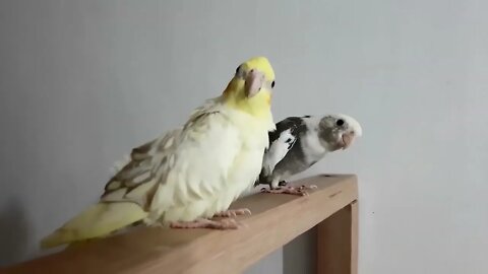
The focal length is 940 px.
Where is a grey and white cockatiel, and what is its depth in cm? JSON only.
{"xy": [303, 147], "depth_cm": 87.1}
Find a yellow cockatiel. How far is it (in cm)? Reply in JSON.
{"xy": [189, 166], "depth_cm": 66.4}
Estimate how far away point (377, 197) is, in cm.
104.2
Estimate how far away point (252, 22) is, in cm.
109.5
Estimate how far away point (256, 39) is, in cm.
109.2
